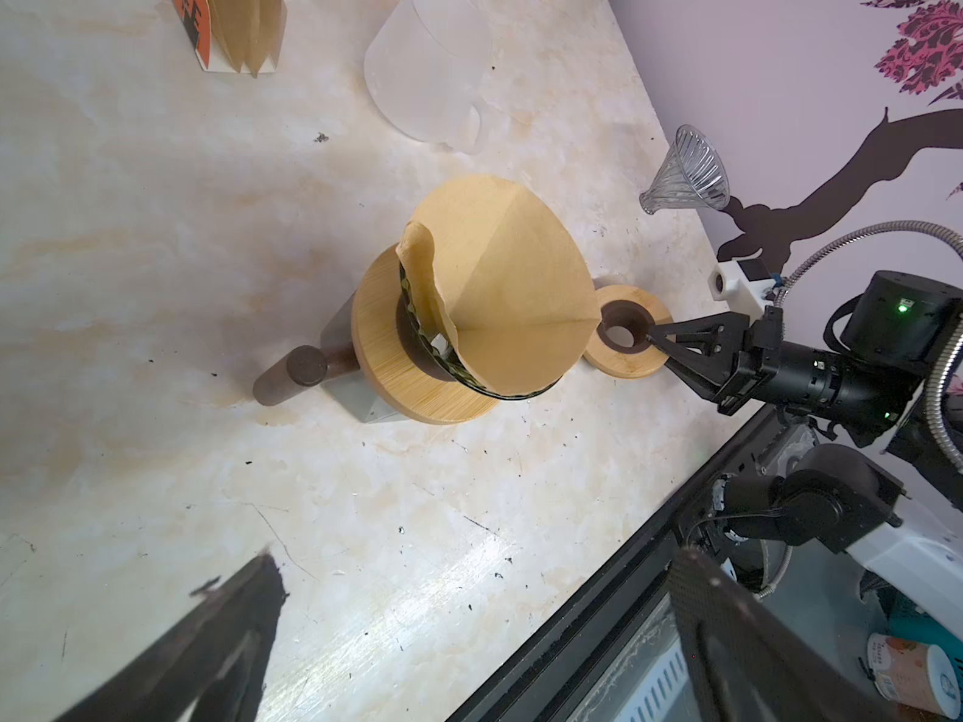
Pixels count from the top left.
### What vertical offset, in the gripper frame, lies between the tan paper coffee filter located at (497, 272) and the gripper's approach axis (millimetres)?
Up by 24mm.

### Before grasping the tan paper coffee filter located at (497, 272), does the gripper need to go left?
No.

### How far forward must the end effector still travel before its fingertips draw even with the tan paper coffee filter located at (497, 272) (millimetres)?
151mm.

